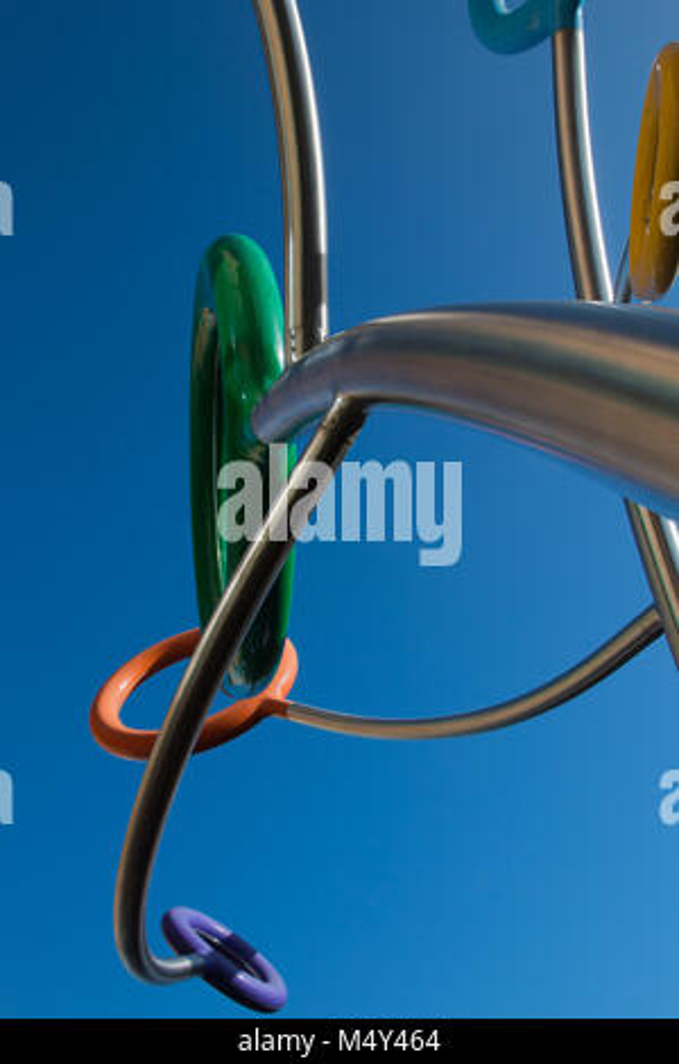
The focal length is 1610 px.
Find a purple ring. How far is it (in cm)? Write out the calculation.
Location: (225, 960)
Opposite edges: (166, 913), (281, 1006)
Span in the image = sqrt((281 - 166)^2 + (1006 - 913)^2) = 148 px
Actual span: about 36.4 cm
Depth = focal length * actual span / span in the image = 1610 * 36.4 / 148 = 396.0 cm
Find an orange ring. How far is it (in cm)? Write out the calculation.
Location: (211, 725)
Opposite edges: (91, 711), (290, 687)
Span in the image = sqrt((290 - 91)^2 + (711 - 687)^2) = 200 px
Actual span: about 46.7 cm
Depth = focal length * actual span / span in the image = 1610 * 46.7 / 200 = 375.9 cm
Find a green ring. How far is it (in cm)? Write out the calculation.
Location: (227, 431)
Opposite edges: (231, 236), (241, 693)
Span in the image = sqrt((241 - 231)^2 + (693 - 236)^2) = 457 px
Actual span: about 92.4 cm
Depth = focal length * actual span / span in the image = 1610 * 92.4 / 457 = 325.5 cm
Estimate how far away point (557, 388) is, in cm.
177.3
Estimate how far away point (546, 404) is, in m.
1.783
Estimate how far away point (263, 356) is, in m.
3.157
